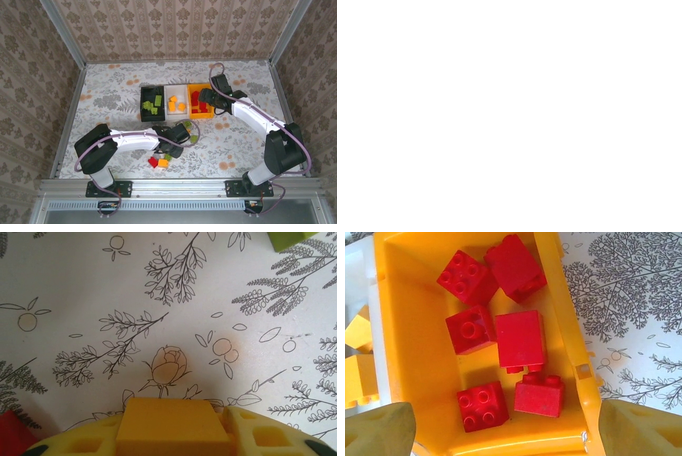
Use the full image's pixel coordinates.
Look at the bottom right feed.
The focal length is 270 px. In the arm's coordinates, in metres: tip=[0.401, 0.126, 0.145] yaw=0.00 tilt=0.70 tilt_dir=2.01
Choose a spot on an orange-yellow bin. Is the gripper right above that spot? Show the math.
Orange-yellow bin: at (412, 318)
Spot straight below the gripper: (552, 388)
Error right in the picture ≈ -0.093 m
Error up in the picture ≈ 0.050 m
Picture right, in the arm's axes = (cos(yaw), sin(yaw)) = (cos(0.00), sin(0.00)) = (1.000, 0.000)
Picture up, in the arm's axes = (-sin(yaw), cos(yaw)) = (0.000, 1.000)
Move = error right × picture right + error up × picture up = -0.093 × (1.000, 0.000) + 0.050 × (0.000, 1.000) = (-0.093, 0.050) m
Goal = tip + move = (0.401, 0.126) + (-0.093, 0.050) = (0.308, 0.176) m
Length of the move = √((-0.093)² + 0.050²) = 0.106 m
Lined up (within 0.02 m)? 0.106 ≥ 0.02, so no
